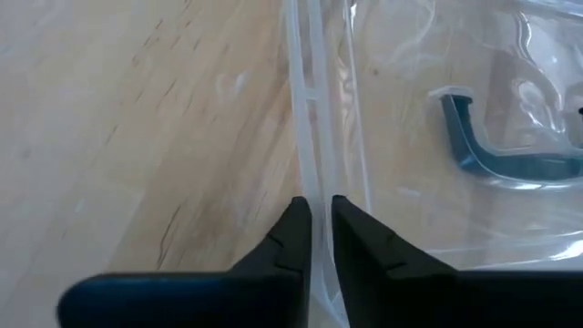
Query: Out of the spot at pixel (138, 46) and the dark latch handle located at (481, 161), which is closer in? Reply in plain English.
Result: Weighing the spot at pixel (138, 46) against the dark latch handle located at (481, 161) for camera distance, the nearer is the spot at pixel (138, 46).
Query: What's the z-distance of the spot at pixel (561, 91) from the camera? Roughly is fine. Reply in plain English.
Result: The spot at pixel (561, 91) lies at roughly 0.14 metres from the camera.
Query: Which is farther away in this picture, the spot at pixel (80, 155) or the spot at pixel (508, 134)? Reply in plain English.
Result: Of the spot at pixel (80, 155) and the spot at pixel (508, 134), the one with the larger depth is the spot at pixel (508, 134).
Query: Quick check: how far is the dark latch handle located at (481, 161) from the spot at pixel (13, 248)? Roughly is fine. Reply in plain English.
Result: From the dark latch handle located at (481, 161) to the spot at pixel (13, 248) it is 0.16 metres.
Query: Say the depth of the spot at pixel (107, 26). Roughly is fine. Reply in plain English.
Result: Along the camera's viewing axis, the spot at pixel (107, 26) is 0.10 metres out.
